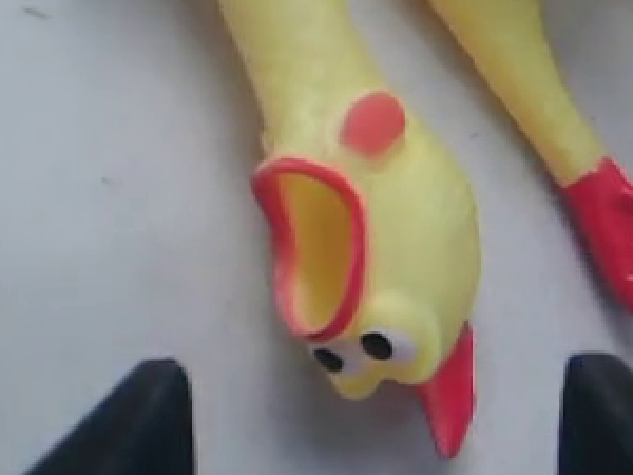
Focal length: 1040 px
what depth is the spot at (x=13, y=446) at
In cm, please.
In this image, the depth of the spot at (x=13, y=446) is roughly 21.2 cm.
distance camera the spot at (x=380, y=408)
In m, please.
From where the picture was taken, the spot at (x=380, y=408) is about 0.234 m away.
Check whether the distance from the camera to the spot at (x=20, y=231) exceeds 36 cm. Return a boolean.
False
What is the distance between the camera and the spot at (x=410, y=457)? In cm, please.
In camera coordinates, the spot at (x=410, y=457) has a depth of 23.4 cm.
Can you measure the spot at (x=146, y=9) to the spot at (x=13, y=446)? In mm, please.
Measured in 3D, the distance from the spot at (x=146, y=9) to the spot at (x=13, y=446) is 95 mm.
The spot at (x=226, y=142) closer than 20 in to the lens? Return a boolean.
True
